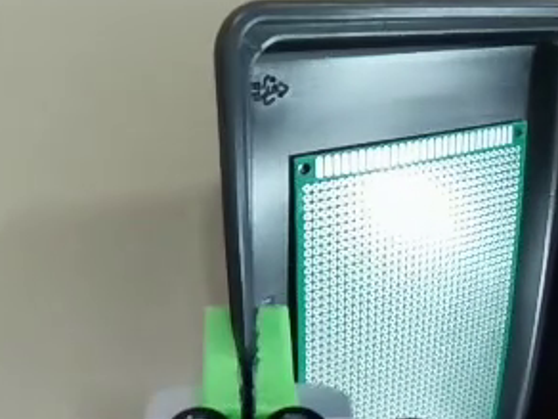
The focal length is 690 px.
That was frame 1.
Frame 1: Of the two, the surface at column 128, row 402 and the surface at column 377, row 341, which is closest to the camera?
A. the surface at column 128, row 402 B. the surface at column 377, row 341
B.
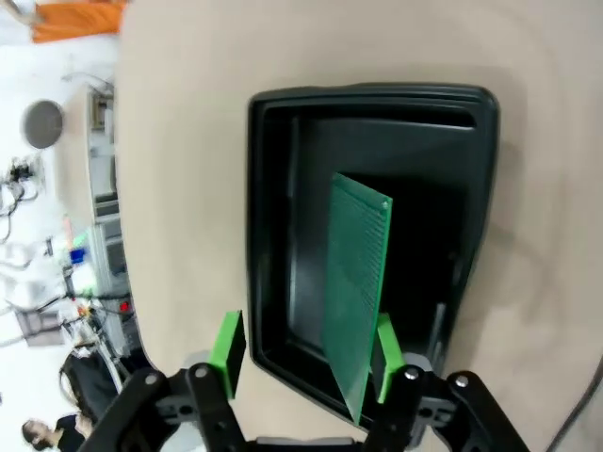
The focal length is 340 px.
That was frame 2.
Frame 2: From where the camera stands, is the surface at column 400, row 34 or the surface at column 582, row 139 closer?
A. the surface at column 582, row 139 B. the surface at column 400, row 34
A.
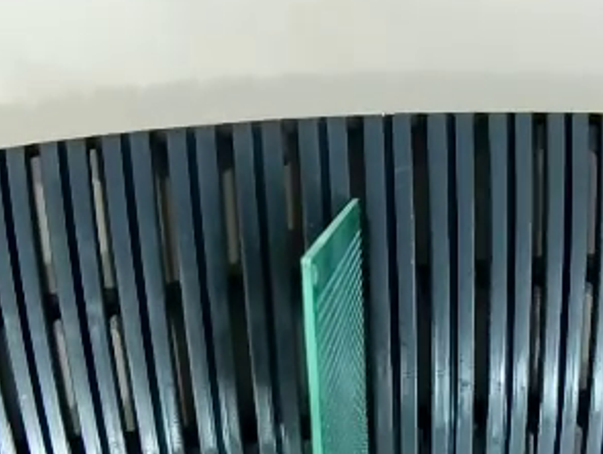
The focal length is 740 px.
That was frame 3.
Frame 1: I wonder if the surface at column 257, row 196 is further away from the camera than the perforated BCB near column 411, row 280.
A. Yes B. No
B.
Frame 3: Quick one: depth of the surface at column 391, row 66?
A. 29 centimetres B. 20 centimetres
B.
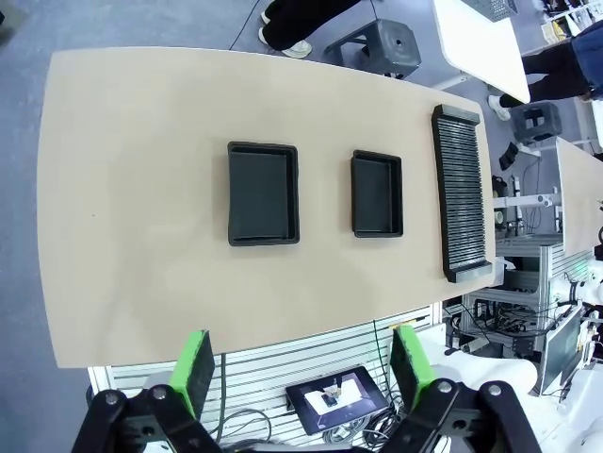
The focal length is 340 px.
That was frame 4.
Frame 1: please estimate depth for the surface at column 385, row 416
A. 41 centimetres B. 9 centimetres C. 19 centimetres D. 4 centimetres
C.
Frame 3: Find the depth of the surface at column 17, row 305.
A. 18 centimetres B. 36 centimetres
A.
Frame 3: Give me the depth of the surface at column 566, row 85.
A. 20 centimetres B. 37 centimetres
A.
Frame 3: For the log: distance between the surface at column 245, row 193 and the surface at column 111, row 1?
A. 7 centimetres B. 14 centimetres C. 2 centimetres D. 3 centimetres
A.
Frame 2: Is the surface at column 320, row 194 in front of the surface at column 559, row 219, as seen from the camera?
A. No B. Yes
A.
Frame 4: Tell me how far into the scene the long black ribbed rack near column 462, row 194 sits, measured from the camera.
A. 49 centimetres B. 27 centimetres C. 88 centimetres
C.
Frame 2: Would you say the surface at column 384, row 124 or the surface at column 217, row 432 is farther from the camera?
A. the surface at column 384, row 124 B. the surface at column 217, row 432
A.
